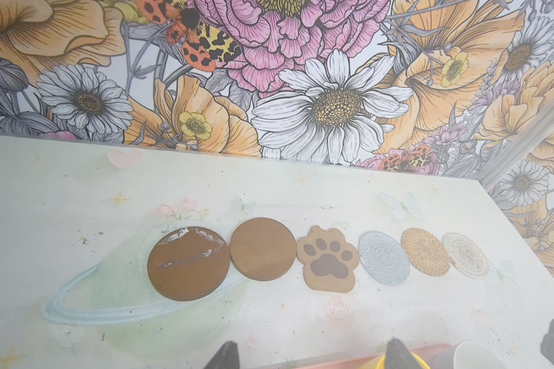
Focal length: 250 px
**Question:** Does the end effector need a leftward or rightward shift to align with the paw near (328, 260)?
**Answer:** right

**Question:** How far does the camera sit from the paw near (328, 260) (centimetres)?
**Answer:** 44.6 centimetres

